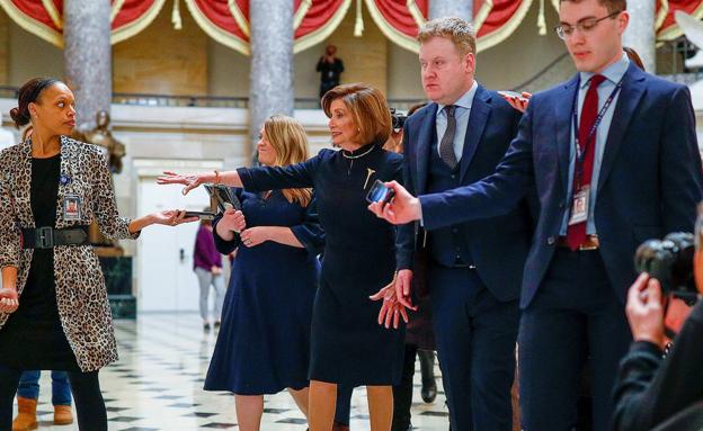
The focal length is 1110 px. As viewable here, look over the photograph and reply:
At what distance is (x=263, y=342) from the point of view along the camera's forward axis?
5.19 m

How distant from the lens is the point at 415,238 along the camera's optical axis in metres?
3.86

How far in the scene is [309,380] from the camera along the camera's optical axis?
5148 millimetres

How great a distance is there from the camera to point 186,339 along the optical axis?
14188 mm

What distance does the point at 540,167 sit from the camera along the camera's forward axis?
10.4ft

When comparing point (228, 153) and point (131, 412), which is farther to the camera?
point (228, 153)

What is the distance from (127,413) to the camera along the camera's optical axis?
23.1 feet

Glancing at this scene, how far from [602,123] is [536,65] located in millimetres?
20200

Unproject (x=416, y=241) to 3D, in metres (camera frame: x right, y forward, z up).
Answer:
(0.23, 3.86, -0.09)

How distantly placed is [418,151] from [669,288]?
1.84m

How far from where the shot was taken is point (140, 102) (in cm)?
2180

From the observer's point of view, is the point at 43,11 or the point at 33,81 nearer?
the point at 33,81

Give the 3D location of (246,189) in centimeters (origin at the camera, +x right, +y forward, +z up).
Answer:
(-45, 468, 11)

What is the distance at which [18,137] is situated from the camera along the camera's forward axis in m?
19.4

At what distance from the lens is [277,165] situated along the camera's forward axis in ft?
16.4

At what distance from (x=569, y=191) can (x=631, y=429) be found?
3.74 ft

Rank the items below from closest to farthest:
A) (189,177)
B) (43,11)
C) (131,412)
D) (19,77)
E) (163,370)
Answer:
1. (189,177)
2. (131,412)
3. (163,370)
4. (43,11)
5. (19,77)

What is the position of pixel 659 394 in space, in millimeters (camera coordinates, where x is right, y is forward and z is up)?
(531, 1905, -309)

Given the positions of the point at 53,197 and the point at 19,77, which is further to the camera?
the point at 19,77

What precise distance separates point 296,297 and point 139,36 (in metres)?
18.3

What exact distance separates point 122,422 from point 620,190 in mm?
4451

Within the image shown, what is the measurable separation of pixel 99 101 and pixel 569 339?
16465mm

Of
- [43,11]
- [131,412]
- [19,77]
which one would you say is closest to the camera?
[131,412]
